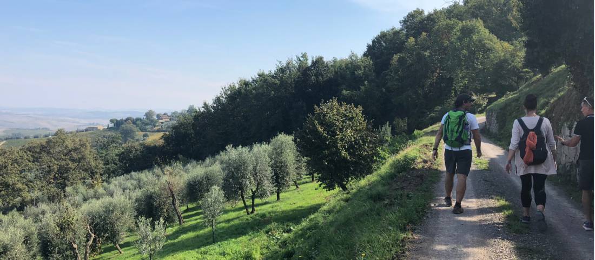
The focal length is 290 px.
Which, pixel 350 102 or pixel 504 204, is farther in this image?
pixel 350 102

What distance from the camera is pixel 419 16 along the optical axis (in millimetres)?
60594

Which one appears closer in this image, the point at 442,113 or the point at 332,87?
the point at 442,113

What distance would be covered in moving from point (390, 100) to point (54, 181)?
243 feet

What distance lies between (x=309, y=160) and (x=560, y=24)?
1538 cm

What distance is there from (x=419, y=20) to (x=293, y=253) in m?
60.8

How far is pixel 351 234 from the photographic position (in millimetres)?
7438

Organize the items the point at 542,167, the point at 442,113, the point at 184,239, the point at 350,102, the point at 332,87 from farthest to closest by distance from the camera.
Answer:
the point at 332,87 → the point at 350,102 → the point at 442,113 → the point at 184,239 → the point at 542,167

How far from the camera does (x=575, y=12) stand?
10656mm

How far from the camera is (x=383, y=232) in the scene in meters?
6.32

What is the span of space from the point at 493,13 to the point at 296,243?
208 ft

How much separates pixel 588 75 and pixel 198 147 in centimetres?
7859

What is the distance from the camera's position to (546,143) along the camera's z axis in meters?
5.48

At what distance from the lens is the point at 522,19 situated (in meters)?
13.1

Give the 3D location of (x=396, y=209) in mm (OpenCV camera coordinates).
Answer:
(2558, 2049, 7562)

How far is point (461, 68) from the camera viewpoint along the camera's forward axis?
41.5 m

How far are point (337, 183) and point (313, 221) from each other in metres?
9.21

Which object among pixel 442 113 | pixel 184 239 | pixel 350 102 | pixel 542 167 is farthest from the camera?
pixel 350 102

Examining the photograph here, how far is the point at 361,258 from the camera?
574 centimetres

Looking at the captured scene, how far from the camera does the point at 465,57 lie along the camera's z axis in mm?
40719

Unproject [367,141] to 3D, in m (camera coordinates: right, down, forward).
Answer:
(5.07, 0.83, 21.42)

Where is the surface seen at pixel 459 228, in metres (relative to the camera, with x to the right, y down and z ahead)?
(3.44, 2.09, 6.23)

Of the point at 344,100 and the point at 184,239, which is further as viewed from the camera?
the point at 344,100
